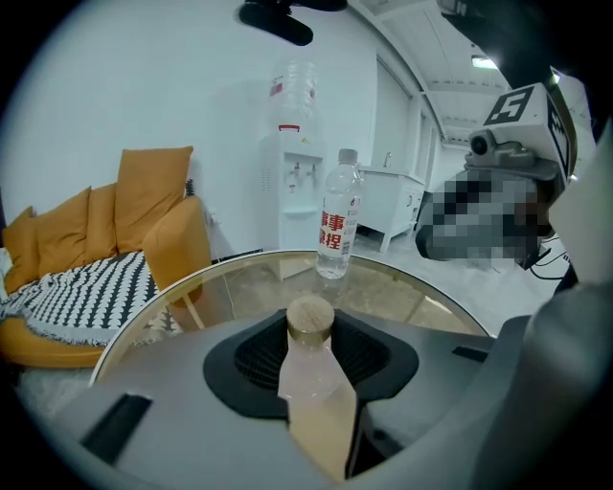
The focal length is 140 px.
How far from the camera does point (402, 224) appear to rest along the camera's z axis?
1465mm

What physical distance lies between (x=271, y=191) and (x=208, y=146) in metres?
0.513

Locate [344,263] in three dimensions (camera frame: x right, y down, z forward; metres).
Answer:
(0.075, 0.039, 0.285)

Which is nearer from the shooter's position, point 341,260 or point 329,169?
point 341,260

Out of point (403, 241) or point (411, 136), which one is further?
point (411, 136)

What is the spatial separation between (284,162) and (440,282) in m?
1.567

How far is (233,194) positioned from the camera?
2.975ft

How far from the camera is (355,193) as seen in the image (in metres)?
0.216

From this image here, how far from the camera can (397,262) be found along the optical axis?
4.272 feet

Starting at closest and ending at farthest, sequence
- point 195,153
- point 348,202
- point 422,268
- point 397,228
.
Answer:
1. point 348,202
2. point 195,153
3. point 422,268
4. point 397,228

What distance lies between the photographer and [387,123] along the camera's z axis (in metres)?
1.622

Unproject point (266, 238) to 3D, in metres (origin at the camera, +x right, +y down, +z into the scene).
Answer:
(-0.289, -0.040, 1.027)

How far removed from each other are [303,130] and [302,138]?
3.90 inches

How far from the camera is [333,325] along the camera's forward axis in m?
0.088

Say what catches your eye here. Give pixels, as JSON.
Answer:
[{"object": "orange sofa", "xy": [144, 221]}, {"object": "glass table", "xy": [239, 282]}, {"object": "water dispenser", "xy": [293, 162]}, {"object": "container", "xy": [311, 360]}]

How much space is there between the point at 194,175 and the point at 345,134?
4.447 feet

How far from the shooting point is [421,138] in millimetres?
2611

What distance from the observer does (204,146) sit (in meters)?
0.681
